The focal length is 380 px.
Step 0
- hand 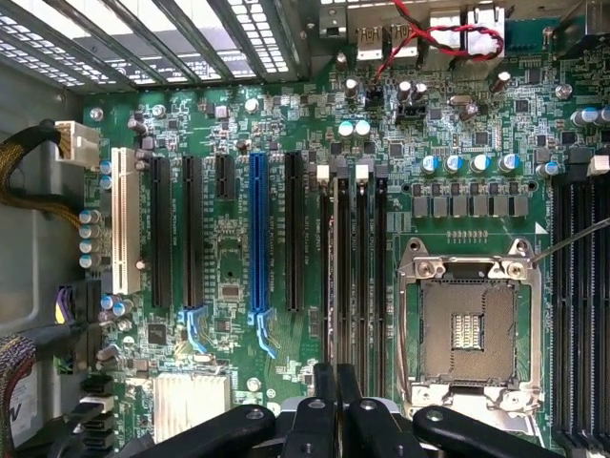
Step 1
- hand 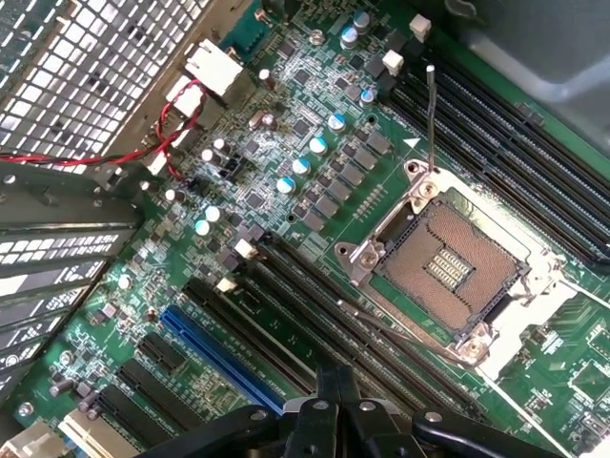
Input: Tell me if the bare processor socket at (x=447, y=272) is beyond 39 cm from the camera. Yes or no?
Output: No.
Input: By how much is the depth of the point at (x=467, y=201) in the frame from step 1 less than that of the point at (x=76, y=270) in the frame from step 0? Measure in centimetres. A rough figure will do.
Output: 4
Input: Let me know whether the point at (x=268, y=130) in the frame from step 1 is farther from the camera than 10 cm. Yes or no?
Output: Yes.
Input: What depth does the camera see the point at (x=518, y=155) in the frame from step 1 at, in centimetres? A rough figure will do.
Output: 19
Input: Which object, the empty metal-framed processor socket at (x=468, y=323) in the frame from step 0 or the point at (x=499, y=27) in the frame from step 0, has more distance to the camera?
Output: empty metal-framed processor socket at (x=468, y=323) in the frame from step 0
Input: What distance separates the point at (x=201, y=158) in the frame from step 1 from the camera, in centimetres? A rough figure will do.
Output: 21
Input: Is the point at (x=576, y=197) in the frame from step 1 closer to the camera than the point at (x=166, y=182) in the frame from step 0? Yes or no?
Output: Yes.
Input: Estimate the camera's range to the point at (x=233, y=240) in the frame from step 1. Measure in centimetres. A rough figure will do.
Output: 21
